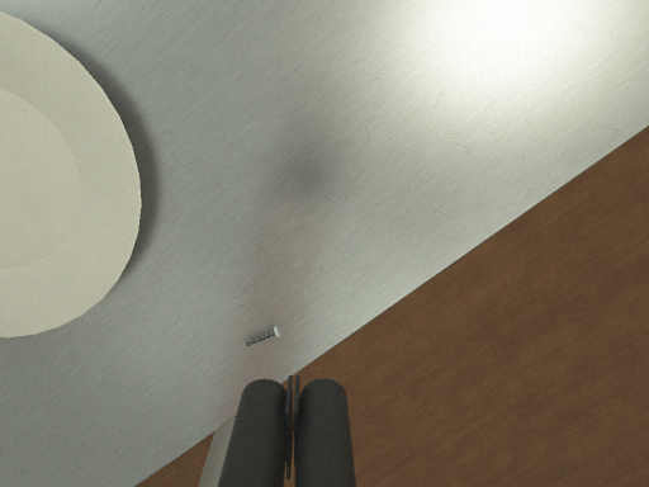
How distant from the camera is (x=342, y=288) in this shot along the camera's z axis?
1.233 feet

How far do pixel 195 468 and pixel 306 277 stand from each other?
1058 millimetres

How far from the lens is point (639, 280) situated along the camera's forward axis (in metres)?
1.10

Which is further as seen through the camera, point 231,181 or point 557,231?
point 557,231

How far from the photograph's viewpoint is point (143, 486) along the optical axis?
122.5cm

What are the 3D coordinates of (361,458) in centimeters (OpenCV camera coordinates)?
(9.7, 55.8, 121.6)

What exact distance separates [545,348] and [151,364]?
102.5cm

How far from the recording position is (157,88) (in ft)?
1.09

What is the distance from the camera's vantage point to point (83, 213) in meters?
0.35

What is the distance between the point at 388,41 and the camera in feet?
1.07

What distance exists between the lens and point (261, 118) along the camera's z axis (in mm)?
339

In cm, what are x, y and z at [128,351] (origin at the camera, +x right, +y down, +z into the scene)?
(-16.2, 9.0, 38.7)

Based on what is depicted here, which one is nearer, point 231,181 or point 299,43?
point 299,43

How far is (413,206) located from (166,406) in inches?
10.54

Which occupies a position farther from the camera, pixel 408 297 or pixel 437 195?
pixel 408 297

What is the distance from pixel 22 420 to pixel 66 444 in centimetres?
4.2

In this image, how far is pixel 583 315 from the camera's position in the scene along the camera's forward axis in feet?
3.67

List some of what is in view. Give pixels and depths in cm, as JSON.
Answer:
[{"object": "bolt", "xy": [263, 337], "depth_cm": 37.9}]
